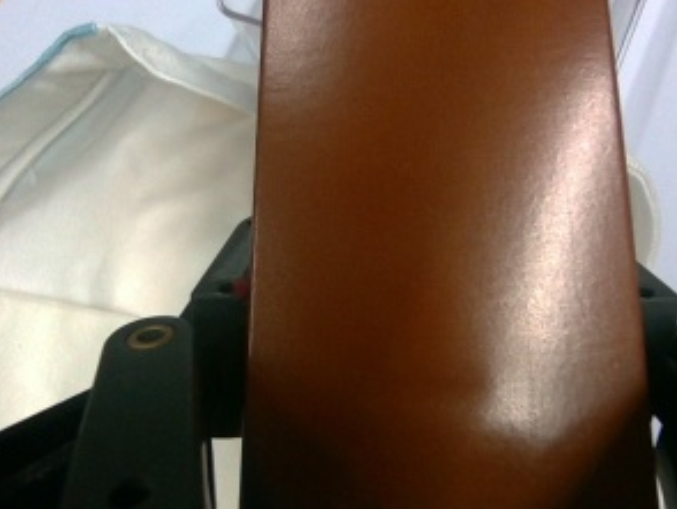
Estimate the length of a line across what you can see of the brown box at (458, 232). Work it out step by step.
Actual size ≈ 5.6 cm
Edges: (256, 232), (629, 232)
Apparent size = 629 − 256 = 373 px
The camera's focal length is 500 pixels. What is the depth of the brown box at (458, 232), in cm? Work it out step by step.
Depth = focal length × actual size ÷ apparent size = 500 × 5.6 ÷ 373 = 7.5 cm
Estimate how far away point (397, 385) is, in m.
0.070
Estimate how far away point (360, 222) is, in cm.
7.5
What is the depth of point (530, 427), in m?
0.069
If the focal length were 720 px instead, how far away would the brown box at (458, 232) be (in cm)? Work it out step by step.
Depth = focal length × actual size ÷ apparent size = 720 × 5.6 ÷ 373 = 10.8 cm
